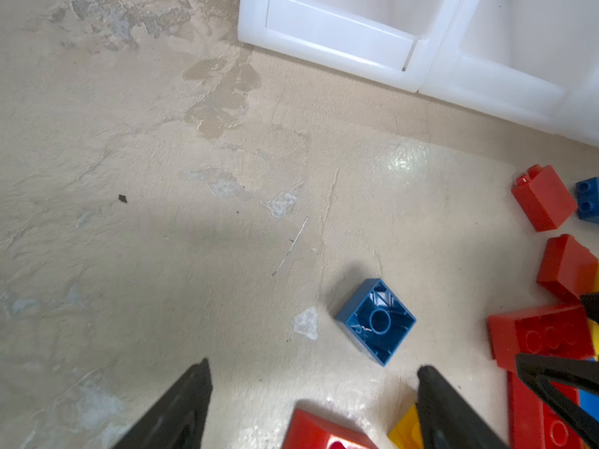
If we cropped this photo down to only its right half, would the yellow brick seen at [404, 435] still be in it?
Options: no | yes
yes
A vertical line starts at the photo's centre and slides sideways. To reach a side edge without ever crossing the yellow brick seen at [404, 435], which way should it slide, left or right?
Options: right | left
left
